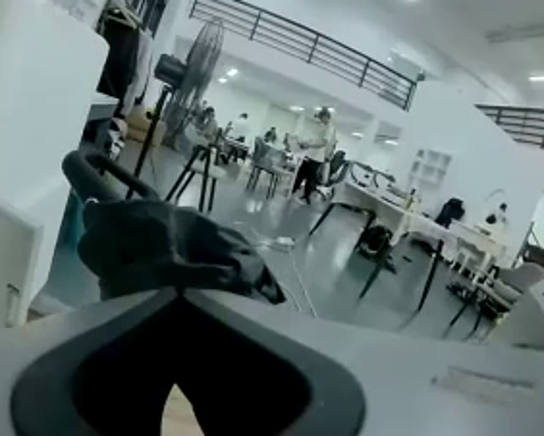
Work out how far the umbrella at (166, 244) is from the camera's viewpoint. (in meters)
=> 0.141 meters
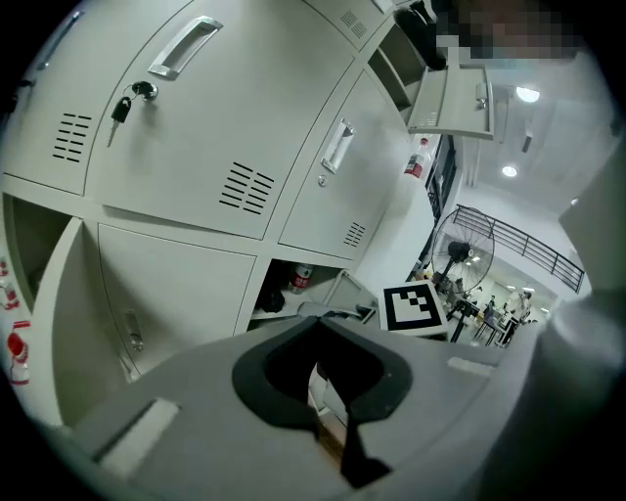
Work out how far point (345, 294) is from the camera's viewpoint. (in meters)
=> 0.408 meters
